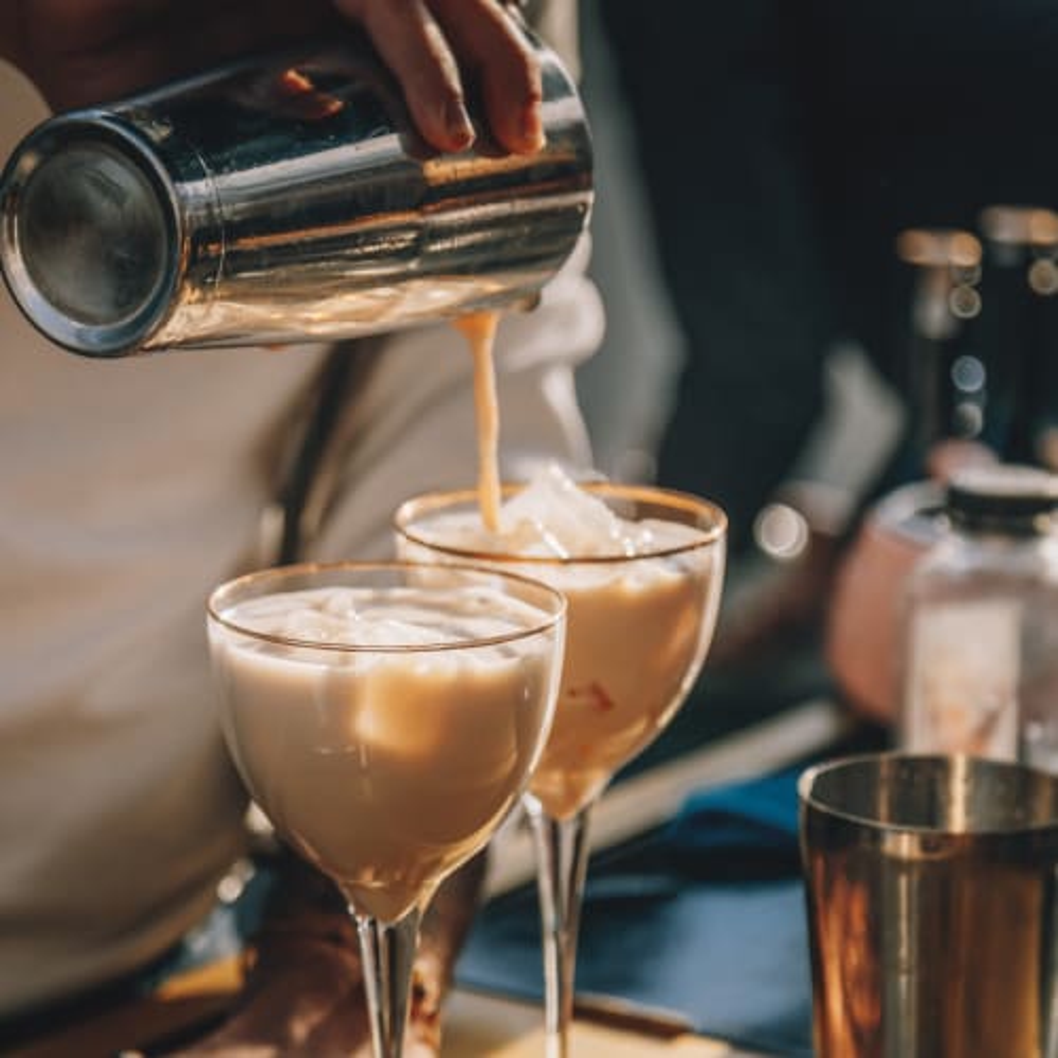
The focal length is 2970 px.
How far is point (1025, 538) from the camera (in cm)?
98.7
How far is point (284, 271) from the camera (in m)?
0.67
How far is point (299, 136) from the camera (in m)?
0.67
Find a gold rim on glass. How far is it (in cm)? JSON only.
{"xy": [396, 566], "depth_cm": 73.7}
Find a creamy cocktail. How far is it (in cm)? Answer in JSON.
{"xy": [606, 608], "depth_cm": 76.2}
